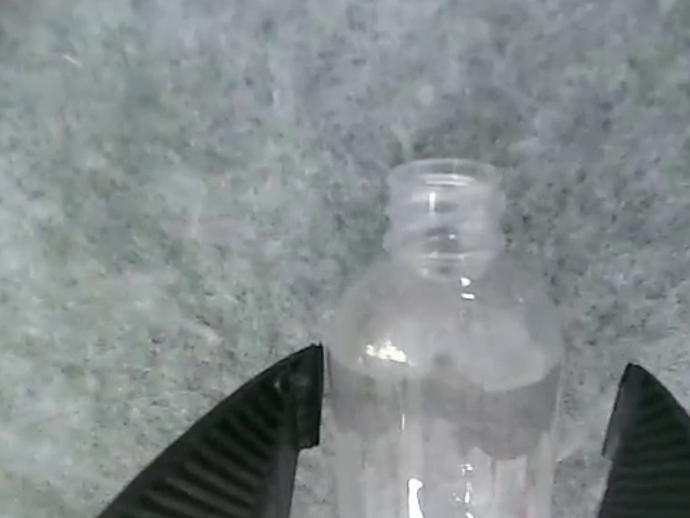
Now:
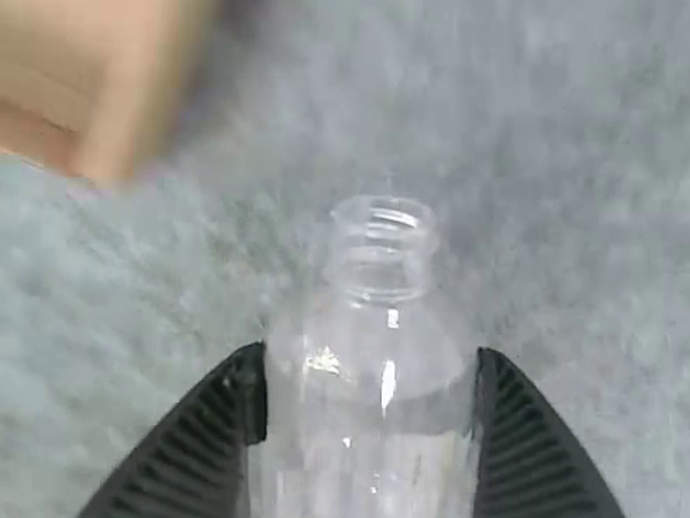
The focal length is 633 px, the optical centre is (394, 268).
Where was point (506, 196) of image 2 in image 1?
[514, 67]
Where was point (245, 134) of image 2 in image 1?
[27, 45]
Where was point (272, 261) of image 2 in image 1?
[140, 248]
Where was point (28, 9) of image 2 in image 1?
out of view
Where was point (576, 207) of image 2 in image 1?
[657, 63]
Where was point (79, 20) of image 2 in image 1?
out of view
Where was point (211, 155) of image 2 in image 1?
out of view
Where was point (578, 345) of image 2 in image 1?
[687, 306]
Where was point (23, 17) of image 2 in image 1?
out of view
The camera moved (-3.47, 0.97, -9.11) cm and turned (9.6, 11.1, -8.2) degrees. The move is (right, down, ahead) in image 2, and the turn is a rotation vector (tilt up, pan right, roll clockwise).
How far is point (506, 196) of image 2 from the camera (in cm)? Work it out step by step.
In image 1: (514, 67)
Lens distortion: small
Without the rotation = (514, 67) rotated by (-9.6, -11.1, 8.2) degrees = (407, 191)
Disparity in x = 407 - 506 = -99 px
Pixels from centre = 407 - 394 = 13 px
Depth = (focal length · move right - pixels from centre · move ahead) / disparity = (633 · (-3.47) - 13 · (-9.11)) / (-99) = (-2196.51 - (-118.43)) / (-99) = -2078.08 / (-99) = 21.0 cm
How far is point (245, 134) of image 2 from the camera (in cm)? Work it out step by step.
In image 1: (27, 45)
Lens distortion: small
Without the rotation = (27, 45) rotated by (-9.6, -11.1, 8.2) degrees = (-99, 74)
Disparity in x = -99 - 245 = -344 px
Pixels from centre = -99 - 394 = -493 px
Depth = (focal length · move right - pixels from centre · move ahead) / disparity = (633 · (-3.47) - (-493) · (-9.11)) / (-344) = (-2196.51 - 4491.23) / (-344) = -6687.74 / (-344) = 19.4 cm
